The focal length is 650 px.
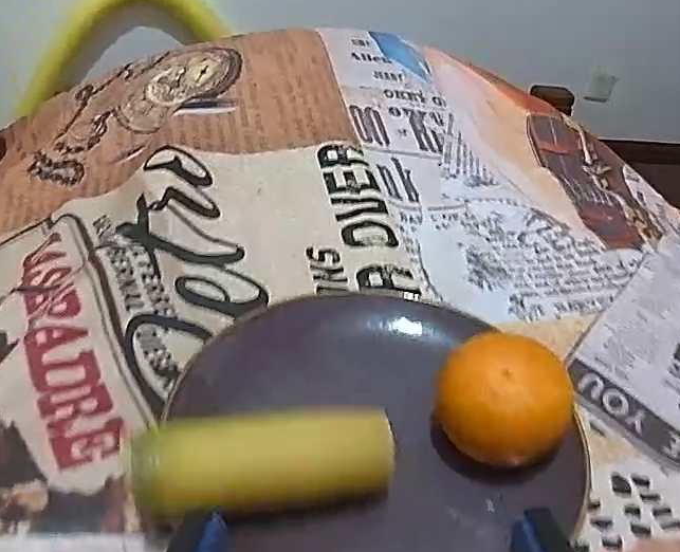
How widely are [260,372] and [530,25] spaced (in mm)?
1549

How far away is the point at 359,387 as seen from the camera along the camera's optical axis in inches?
12.53

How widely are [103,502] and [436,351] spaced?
0.183 meters

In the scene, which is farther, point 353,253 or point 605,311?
point 353,253

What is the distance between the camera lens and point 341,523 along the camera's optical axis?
25.7 centimetres

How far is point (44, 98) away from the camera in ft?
4.344

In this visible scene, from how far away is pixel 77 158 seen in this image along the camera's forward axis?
0.554m

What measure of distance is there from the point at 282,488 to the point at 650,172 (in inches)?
79.36

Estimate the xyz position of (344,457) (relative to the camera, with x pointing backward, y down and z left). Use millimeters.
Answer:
(-247, 70, -1)

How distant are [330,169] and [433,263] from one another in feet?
0.389

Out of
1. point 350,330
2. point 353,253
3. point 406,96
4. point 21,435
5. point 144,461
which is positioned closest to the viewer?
point 144,461

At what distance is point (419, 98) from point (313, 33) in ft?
0.488

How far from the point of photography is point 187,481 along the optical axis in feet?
0.741

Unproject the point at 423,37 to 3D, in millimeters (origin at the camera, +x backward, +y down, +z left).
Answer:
(-1540, -598, -200)

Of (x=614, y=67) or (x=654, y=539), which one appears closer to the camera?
(x=654, y=539)

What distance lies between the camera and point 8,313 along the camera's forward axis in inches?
14.53

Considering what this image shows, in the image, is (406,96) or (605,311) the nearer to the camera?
(605,311)

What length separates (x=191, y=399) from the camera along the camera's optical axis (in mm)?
292

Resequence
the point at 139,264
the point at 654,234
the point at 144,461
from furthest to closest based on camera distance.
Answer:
the point at 654,234 → the point at 139,264 → the point at 144,461

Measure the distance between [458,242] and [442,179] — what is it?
0.101 metres

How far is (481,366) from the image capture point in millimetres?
280

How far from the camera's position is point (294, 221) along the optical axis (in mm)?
456

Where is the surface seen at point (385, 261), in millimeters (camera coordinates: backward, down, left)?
(-433, -10, -30)
